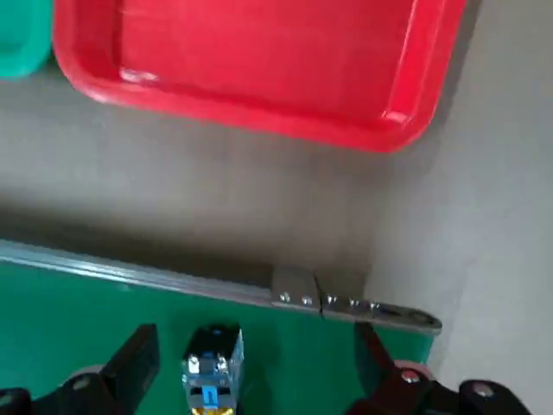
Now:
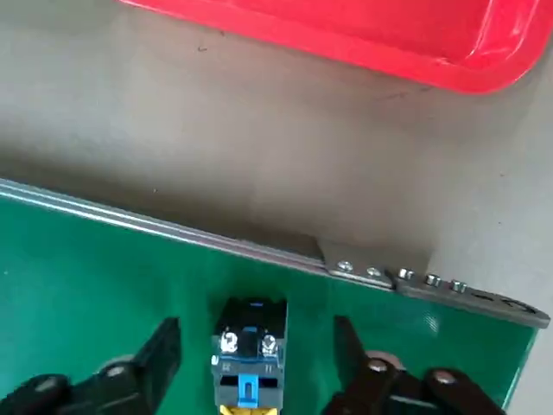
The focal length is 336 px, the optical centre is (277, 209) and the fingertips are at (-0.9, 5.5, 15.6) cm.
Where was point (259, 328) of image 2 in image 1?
[215, 353]
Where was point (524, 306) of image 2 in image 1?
[425, 318]
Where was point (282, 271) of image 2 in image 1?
[236, 305]
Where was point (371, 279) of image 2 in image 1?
[303, 307]
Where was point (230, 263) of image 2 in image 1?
[195, 301]
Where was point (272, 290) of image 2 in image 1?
[229, 319]
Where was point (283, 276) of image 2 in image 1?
[237, 308]
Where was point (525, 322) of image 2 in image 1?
[423, 333]
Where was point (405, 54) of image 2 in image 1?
[328, 126]
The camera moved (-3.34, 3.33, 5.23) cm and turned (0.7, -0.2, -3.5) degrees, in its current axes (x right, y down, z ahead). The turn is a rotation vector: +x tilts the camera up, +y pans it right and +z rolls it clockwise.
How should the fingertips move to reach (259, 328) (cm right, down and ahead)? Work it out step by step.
Same point in image 1: (215, 353)
Lens distortion: small
Without the rotation = (215, 353) rotated by (-0.7, 0.2, 3.5) degrees = (207, 354)
Disparity in x = 207 - 259 = -52 px
Pixels from centre = 207 - 277 = -70 px
Depth = (focal length × move right - pixels from centre × move ahead) / disparity = (336 × (-3.34) - (-70) × 5.23) / (-52) = (-1122.24 - (-366.1)) / (-52) = -756.14 / (-52) = 14.5 cm
Right of the camera = (x - centre x) × depth / focal length = (259 - 277) × 14.5 / 336 = -0.8 cm
Down from the camera = (y - centre y) × depth / focal length = (328 - 209) × 14.5 / 336 = 5.1 cm
From the fingertips = (right, down, depth) - fingertips = (-0.8, 5.1, 14.5) - (-0.9, 5.5, 15.6) = (0.1, -0.4, -1.1) cm
Between the fingers? yes
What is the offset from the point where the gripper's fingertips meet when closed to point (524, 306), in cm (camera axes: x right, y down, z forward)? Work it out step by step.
Same point in image 1: (425, 318)
Lens distortion: small
Without the rotation = (425, 318) rotated by (-0.7, 0.2, 3.5) degrees = (420, 332)
Disparity in x = 420 - 524 = -104 px
Pixels from centre = 420 - 277 = 143 px
Depth = (focal length × move right - pixels from centre × move ahead) / disparity = (336 × (-3.34) - 143 × 5.23) / (-104) = (-1122.24 - 747.89) / (-104) = -1870.13 / (-104) = 18.0 cm
Right of the camera ≈ 13.4 cm
Down from the camera ≈ 5.3 cm
From the fingertips = (right, down, depth) - fingertips = (13.4, 5.3, 18.0) - (-0.9, 5.5, 15.6) = (14.3, -0.2, 2.4) cm
Between the fingers? no
